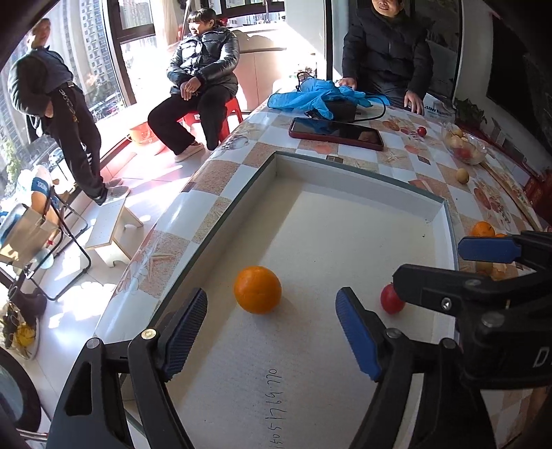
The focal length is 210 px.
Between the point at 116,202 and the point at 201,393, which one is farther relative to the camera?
the point at 116,202

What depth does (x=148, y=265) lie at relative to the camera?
0.184 metres

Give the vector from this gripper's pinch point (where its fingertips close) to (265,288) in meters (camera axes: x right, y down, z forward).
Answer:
(-0.003, -0.001, 0.003)

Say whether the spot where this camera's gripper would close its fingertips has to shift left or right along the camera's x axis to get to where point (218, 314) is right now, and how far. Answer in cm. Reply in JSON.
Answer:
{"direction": "left", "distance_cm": 4.1}

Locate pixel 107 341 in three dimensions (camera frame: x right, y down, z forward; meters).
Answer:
(-0.153, 0.099, 0.136)

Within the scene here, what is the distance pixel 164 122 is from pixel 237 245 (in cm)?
127.9

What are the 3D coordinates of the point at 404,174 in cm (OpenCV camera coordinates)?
(19.3, -8.8, 25.4)

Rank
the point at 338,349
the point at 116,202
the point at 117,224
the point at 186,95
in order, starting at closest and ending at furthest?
the point at 338,349 < the point at 117,224 < the point at 116,202 < the point at 186,95

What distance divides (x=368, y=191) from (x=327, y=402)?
0.687 ft

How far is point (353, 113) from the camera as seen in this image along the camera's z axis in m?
0.345

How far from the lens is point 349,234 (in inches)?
7.68

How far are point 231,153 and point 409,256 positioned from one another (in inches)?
10.38

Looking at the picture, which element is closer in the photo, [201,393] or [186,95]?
[201,393]

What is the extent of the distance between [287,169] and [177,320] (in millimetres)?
210

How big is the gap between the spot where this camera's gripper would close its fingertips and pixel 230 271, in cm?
5.8

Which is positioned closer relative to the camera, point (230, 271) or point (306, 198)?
point (230, 271)

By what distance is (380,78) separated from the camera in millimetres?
818

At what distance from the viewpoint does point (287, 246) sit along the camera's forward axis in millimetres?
190

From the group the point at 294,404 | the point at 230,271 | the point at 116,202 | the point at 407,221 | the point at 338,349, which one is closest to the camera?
the point at 294,404

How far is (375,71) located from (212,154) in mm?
1148

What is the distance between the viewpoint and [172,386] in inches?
4.60

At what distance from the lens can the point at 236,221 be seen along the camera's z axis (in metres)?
0.196

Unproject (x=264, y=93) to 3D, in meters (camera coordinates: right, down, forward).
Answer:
(-0.054, -1.175, 1.478)

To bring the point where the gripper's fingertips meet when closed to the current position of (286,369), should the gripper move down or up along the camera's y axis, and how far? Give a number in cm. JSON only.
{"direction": "down", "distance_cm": 5.7}

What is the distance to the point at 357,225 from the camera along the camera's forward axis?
202 mm

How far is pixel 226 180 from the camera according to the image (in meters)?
0.252

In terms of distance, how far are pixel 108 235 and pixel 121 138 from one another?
4.237ft
